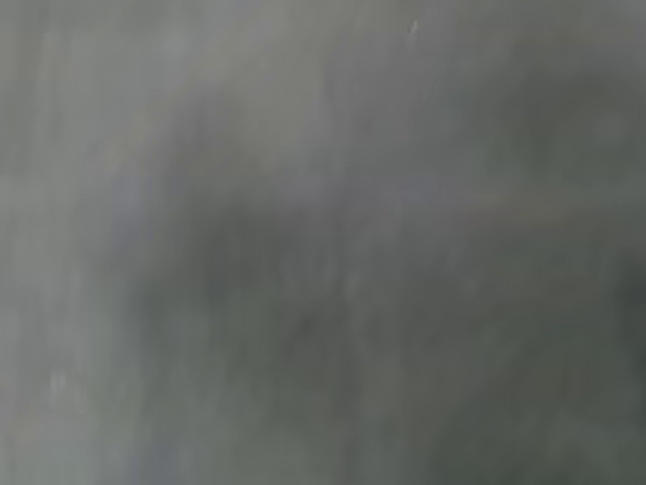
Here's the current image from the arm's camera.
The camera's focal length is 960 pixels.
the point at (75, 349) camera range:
7.6 in
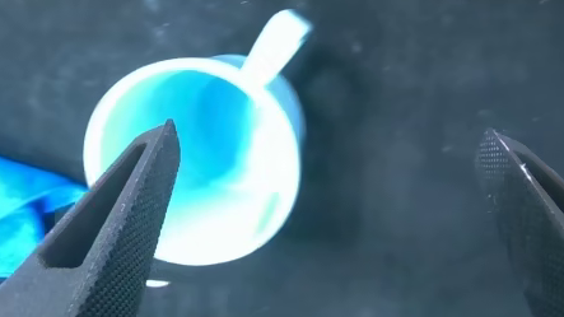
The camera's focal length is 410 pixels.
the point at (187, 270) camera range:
10.8 in
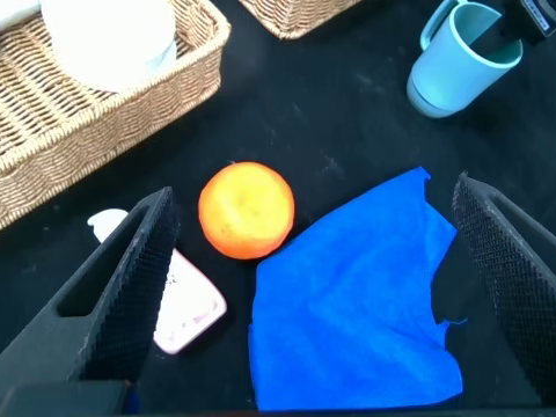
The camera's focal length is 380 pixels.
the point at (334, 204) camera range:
13.6 in
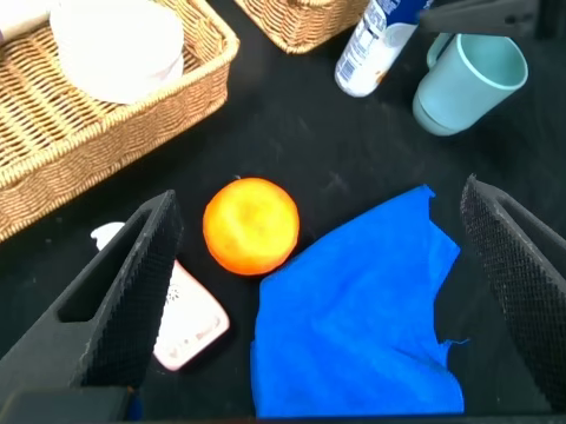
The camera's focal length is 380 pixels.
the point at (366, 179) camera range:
14.9 in
